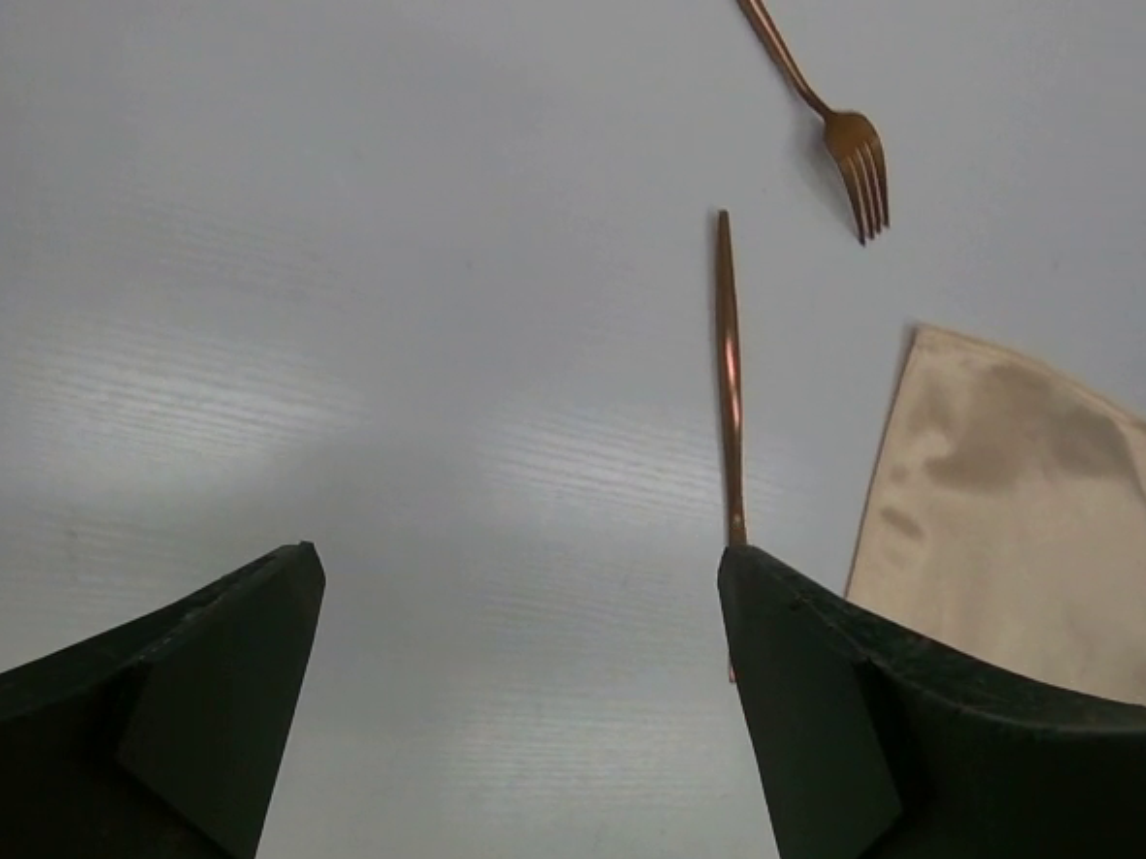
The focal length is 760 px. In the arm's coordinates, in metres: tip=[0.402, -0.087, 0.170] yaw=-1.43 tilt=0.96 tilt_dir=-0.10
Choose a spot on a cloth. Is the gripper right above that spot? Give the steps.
Cloth: pixel (1011, 541)
Spot straight below the gripper: (410, 530)
Error right in the image: about 0.315 m
Error up in the image: about -0.013 m
Image right, in the arm's axes = (cos(yaw), sin(yaw)) = (cos(-1.43), sin(-1.43)) = (0.140, -0.990)
Image up, in the arm's axes = (-sin(yaw), cos(yaw)) = (0.990, 0.140)
Move = error right * image right + error up * image up = 0.315 * (0.140, -0.990) + (-0.013) * (0.990, 0.140) = (0.031, -0.314) m
New position = tip + move = (0.402, -0.087) + (0.031, -0.314) = (0.433, -0.401) m
Distance to move = sqrt(0.031^2 + (-0.314)^2) = 0.316 m
Lined up (within 0.02 m)? 0.316 >= 0.02, so no
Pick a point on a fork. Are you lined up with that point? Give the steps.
Fork: pixel (850, 136)
Spot straight below the gripper: (410, 530)
Error right in the image: about 0.196 m
Error up in the image: about 0.175 m
Image right, in the arm's axes = (cos(yaw), sin(yaw)) = (cos(-1.43), sin(-1.43)) = (0.140, -0.990)
Image up, in the arm's axes = (-sin(yaw), cos(yaw)) = (0.990, 0.140)
Move = error right * image right + error up * image up = 0.196 * (0.140, -0.990) + 0.175 * (0.990, 0.140) = (0.201, -0.170) m
New position = tip + move = (0.402, -0.087) + (0.201, -0.170) = (0.603, -0.257) m
Distance to move = sqrt(0.201^2 + (-0.170)^2) = 0.263 m
Lined up (within 0.02 m)? 0.263 >= 0.02, so no
